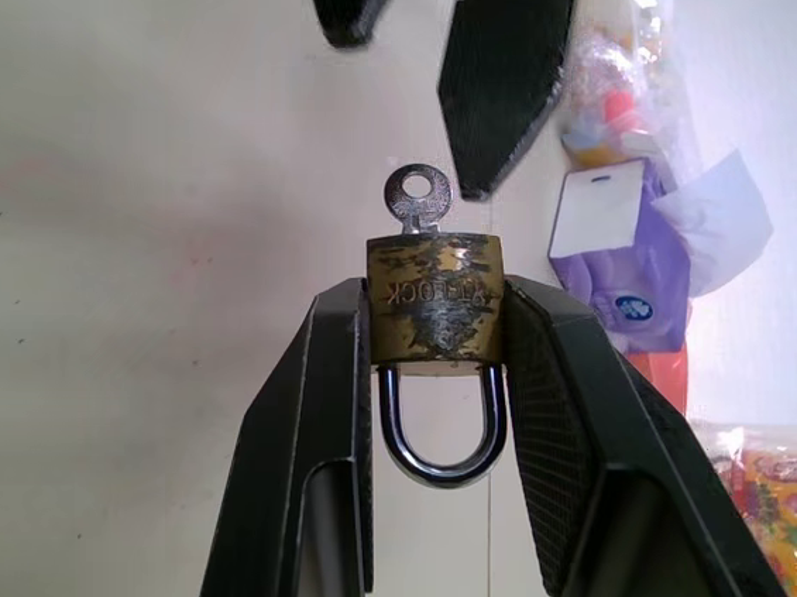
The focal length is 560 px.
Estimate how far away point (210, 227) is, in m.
0.170
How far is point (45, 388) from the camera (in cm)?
12.6
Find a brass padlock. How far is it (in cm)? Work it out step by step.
Location: (435, 282)
Opposite edges: (433, 168), (439, 485)
Size in pixels = √((439 − 433)² + (485 − 168)²) = 317 px
Physical size ≈ 5.5 cm
Distance = focal length × physical size / size in pixels = 560 × 5.5 / 317 = 9.7 cm
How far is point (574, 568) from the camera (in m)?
0.064
